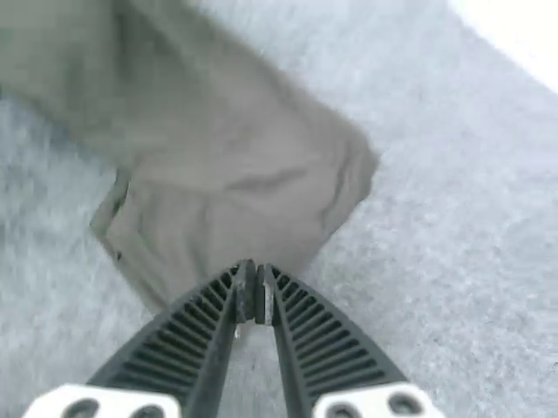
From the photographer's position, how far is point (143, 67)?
0.986ft

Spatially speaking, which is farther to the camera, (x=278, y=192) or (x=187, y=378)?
(x=278, y=192)

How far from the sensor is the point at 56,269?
24.3cm

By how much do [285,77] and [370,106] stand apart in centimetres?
8.5

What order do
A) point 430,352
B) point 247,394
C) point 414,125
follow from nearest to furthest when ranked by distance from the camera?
point 247,394 < point 430,352 < point 414,125

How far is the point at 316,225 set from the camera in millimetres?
309

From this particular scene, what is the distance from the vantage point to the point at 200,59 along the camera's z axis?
1.047ft

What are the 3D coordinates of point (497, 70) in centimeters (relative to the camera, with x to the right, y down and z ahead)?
(24.2, -16.0, 45.2)

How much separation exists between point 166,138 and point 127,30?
0.09 m

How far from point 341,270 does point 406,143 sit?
0.14 meters

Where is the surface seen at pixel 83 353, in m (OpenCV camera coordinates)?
(-0.121, 0.085, 0.235)

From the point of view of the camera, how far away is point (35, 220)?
247 mm

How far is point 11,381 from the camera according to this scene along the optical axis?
0.719 ft

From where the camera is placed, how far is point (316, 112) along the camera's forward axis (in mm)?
342

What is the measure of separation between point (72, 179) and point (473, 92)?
0.39 metres

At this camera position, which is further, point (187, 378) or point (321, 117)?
point (321, 117)

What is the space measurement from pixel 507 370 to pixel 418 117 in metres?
0.24

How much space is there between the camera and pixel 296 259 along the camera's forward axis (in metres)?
0.29

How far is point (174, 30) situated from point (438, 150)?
0.26 m

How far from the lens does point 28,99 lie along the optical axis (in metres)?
0.27

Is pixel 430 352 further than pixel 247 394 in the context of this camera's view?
Yes

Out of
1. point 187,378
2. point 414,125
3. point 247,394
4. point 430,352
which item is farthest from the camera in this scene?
point 414,125

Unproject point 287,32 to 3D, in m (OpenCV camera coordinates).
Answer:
(0.001, -0.161, 0.358)
